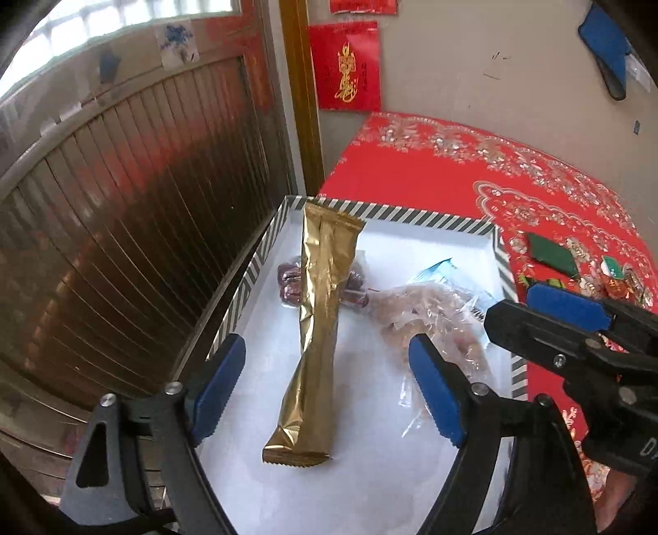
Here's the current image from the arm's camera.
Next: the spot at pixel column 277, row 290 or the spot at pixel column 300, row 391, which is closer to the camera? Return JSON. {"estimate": "spot at pixel column 300, row 391"}
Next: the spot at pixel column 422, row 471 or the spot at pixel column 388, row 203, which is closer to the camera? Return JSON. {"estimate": "spot at pixel column 422, row 471"}
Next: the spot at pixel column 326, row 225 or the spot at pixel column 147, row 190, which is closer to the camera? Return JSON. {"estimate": "spot at pixel column 326, row 225"}
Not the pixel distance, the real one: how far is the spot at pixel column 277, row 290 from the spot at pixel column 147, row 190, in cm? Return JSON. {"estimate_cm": 24.6}
